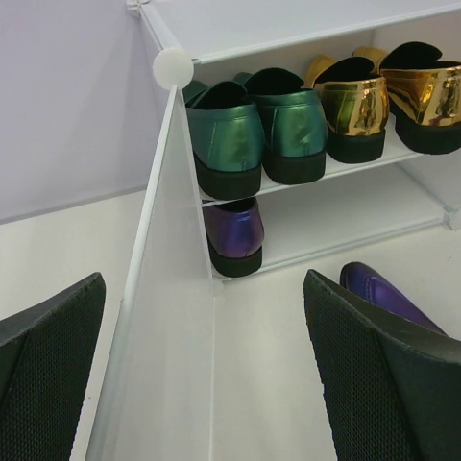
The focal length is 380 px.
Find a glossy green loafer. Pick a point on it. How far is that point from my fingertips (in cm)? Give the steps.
Where the fingertips would meet: at (201, 280), depth ≈ 14.9 cm
Glossy green loafer: at (226, 132), depth ≈ 41.0 cm
Forward = object depth - fingertip depth = 41.0 - 14.9 = 26.1 cm
Right of the fingertips ≈ 2.4 cm
Down from the fingertips ≈ -12.9 cm
Total distance = sqrt(forward^2 + right^2 + down^2) = sqrt(26.1^2 + 2.4^2 + (-12.9)^2) = 29.2 cm
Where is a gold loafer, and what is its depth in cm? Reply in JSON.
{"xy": [428, 88], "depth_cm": 44.3}
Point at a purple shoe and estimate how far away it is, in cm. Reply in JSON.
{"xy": [234, 228], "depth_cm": 49.7}
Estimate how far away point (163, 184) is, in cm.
23.2
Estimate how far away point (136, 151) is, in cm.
72.3
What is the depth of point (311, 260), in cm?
57.2
